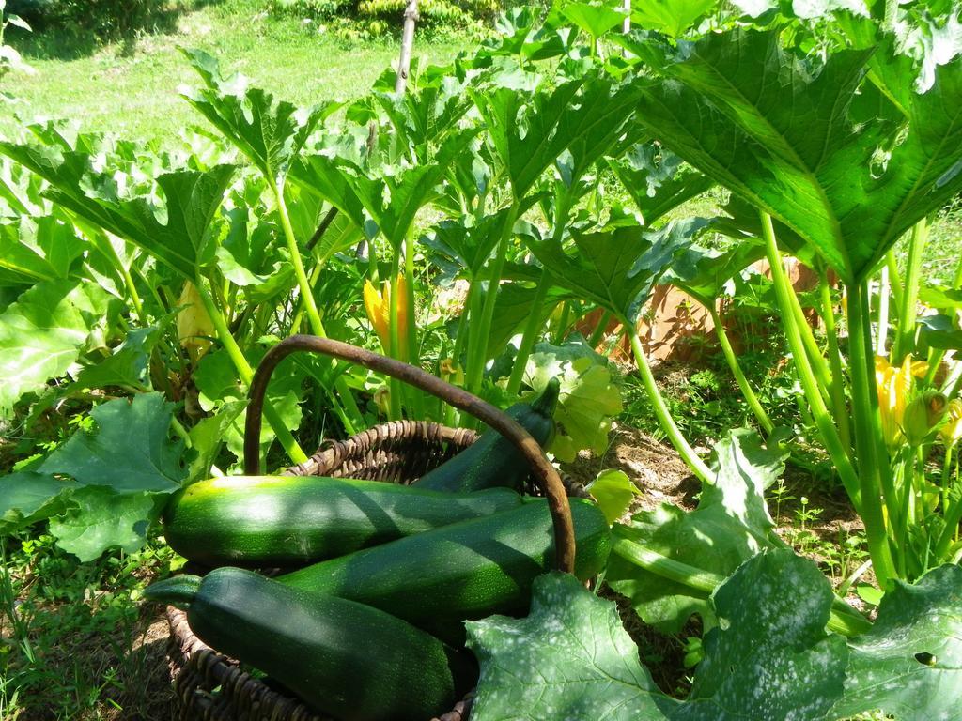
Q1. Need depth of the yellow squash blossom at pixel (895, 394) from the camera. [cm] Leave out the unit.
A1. 118.9

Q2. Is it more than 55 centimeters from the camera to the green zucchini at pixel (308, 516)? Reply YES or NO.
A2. YES

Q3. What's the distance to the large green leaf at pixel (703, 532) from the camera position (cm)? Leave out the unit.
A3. 116.9

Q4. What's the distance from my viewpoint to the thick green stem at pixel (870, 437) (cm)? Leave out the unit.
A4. 107.3

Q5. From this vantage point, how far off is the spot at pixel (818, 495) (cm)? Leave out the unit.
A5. 147.2

